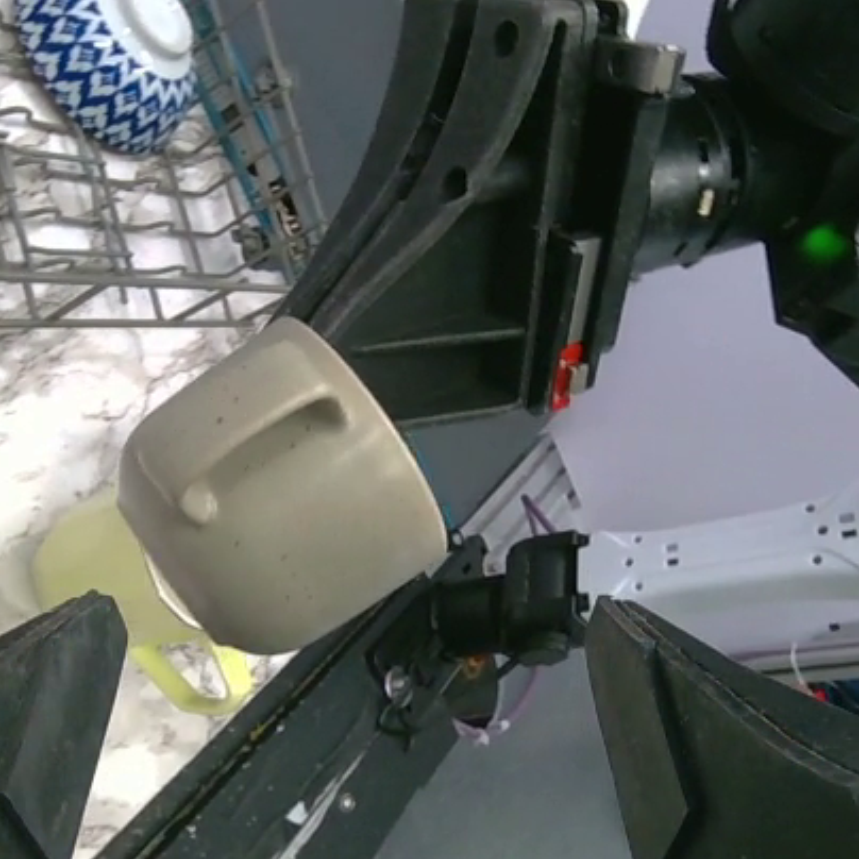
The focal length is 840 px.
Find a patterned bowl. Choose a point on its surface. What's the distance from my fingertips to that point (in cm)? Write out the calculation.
Where the fingertips would meet: pixel (352, 617), depth ≈ 14.9 cm
Patterned bowl: pixel (111, 54), depth ≈ 46.9 cm
Forward = object depth − fingertip depth = 46.9 − 14.9 = 32.0 cm
Right of the fingertips ≈ -15.2 cm
Down from the fingertips ≈ -27.9 cm
Total distance = √(forward² + right² + down²) = √(32.0² + (-15.2)² + (-27.9)²) = 45.1 cm
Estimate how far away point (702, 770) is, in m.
0.096
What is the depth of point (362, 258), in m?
0.205
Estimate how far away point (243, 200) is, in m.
0.603
